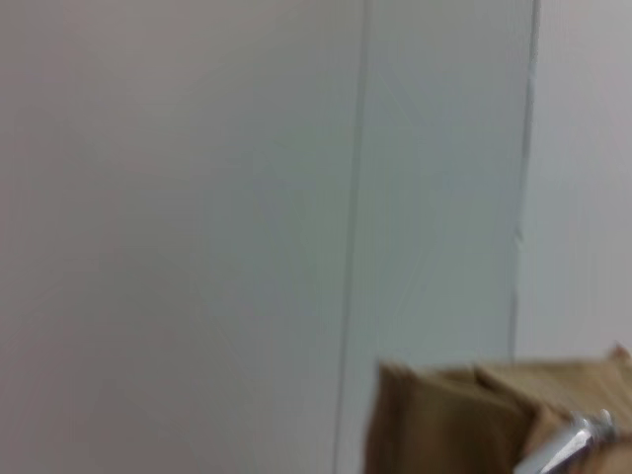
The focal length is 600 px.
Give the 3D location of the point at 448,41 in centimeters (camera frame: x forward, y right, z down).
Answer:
(72.2, 16.6, -23.6)

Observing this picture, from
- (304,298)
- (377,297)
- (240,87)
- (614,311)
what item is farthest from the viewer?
(614,311)

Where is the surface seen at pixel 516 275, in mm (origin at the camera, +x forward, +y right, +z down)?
(859, 294, 50)

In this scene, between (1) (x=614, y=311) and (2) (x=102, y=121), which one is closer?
(2) (x=102, y=121)

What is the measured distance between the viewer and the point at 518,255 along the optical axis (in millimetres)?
856

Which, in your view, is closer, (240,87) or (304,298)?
(240,87)

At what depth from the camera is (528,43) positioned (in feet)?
2.805

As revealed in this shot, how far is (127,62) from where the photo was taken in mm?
425

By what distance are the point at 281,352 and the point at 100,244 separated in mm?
204

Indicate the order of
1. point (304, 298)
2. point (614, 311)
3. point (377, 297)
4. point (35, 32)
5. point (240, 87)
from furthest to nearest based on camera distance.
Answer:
1. point (614, 311)
2. point (377, 297)
3. point (304, 298)
4. point (240, 87)
5. point (35, 32)

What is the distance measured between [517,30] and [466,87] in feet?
0.523

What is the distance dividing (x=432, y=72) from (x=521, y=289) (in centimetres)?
34.2

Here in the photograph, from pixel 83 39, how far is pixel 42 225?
0.412 feet

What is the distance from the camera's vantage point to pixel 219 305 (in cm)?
49.6

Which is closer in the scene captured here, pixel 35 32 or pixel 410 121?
pixel 35 32

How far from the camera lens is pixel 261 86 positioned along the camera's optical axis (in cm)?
51.5

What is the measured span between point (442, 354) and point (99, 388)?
17.95 inches

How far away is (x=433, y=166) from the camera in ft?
2.343

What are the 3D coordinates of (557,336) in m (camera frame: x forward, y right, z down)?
(0.824, 0.337, 0.131)

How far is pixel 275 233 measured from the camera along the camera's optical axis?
0.536 metres

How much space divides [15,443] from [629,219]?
72.9 centimetres

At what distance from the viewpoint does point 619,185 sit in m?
0.783

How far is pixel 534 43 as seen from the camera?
0.843 m
